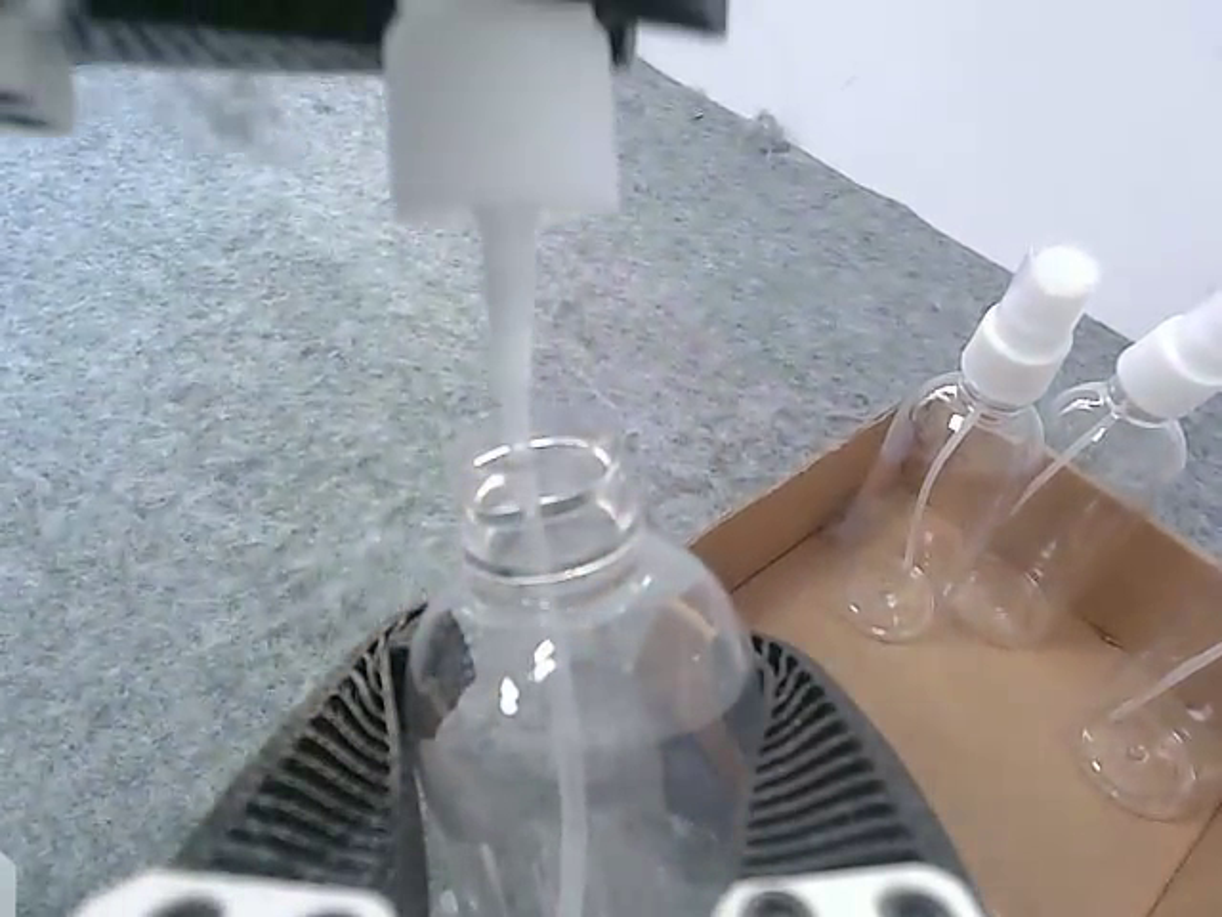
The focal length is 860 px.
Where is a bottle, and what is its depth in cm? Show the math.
Location: (965, 438)
Endpoints: (908, 398), (1028, 479)
Size in the image = √((1028 - 908)² + (479 - 398)²) = 145 px
True size ≈ 4.3 cm
Depth = focal length × true size / size in the image = 860 × 4.3 / 145 = 25.5 cm
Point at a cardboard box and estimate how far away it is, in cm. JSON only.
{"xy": [982, 721], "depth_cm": 29.1}
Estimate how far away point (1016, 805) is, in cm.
27.2
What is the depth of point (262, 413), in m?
0.355
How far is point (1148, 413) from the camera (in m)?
0.238
